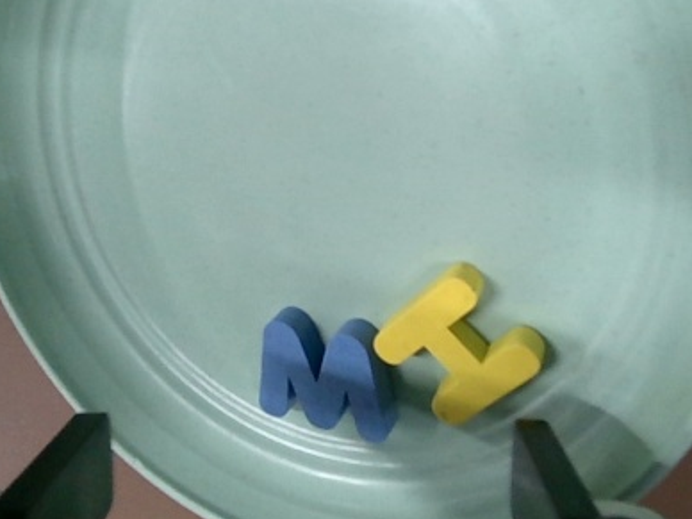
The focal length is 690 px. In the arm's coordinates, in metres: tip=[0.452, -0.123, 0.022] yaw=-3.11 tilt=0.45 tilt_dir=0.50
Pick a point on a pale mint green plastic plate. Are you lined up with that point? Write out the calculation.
Pale mint green plastic plate: at (309, 32)
Spot straight below the gripper: (342, 416)
Error right in the picture ~ -0.008 m
Error up in the picture ~ 0.097 m
Picture right, in the arm's axes = (cos(yaw), sin(yaw)) = (cos(-3.11), sin(-3.11)) = (-1.000, -0.032)
Picture up, in the arm's axes = (-sin(yaw), cos(yaw)) = (0.032, -1.000)
Move = error right * picture right + error up * picture up = -0.008 * (-1.000, -0.032) + 0.097 * (0.032, -1.000) = (0.011, -0.097) m
New position = tip + move = (0.452, -0.123) + (0.011, -0.097) = (0.463, -0.220) m
Distance to move = sqrt(0.011**2 + (-0.097)**2) = 0.098 m
Lined up (within 0.02 m)? 0.098 >= 0.02, so no
